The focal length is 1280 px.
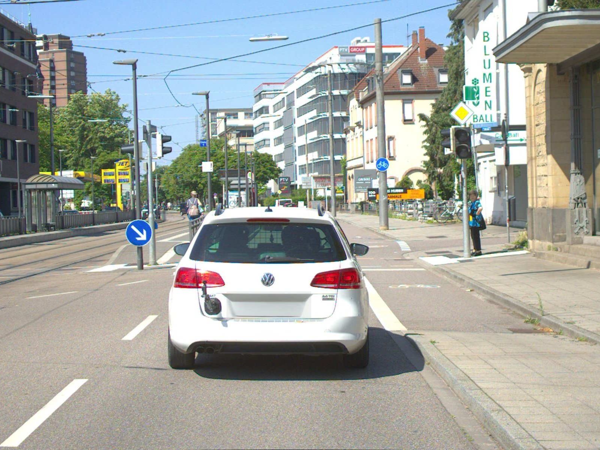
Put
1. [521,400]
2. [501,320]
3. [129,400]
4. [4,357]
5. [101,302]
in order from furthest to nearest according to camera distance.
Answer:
[101,302] > [501,320] > [4,357] > [129,400] > [521,400]

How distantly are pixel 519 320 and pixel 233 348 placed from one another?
7.20 meters

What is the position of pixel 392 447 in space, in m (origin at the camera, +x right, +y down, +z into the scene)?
(0.57, 1.37, 7.96)

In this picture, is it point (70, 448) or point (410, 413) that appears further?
point (410, 413)

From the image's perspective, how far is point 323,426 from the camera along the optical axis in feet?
28.6

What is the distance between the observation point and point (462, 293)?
20.8 m

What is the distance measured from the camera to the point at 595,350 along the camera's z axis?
12.2 meters

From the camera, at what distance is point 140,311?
1756 cm

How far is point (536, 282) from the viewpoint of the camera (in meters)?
21.1

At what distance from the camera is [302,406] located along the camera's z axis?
964 cm

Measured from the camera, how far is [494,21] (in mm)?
52488

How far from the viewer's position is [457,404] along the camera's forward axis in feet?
31.5

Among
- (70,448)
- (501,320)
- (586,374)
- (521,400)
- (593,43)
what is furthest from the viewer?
(593,43)

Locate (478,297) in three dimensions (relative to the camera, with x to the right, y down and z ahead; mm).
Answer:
(2734, 1102, 19703)

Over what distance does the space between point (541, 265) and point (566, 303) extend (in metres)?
7.13

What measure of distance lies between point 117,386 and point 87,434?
2.03 m

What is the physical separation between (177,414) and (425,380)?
2.57m

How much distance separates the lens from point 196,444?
802cm

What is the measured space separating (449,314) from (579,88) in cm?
1180

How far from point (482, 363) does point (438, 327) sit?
416cm

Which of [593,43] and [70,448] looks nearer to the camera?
[70,448]

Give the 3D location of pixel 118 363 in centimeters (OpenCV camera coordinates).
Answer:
(-169, 128, 1198)

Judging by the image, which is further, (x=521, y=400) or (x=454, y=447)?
(x=521, y=400)
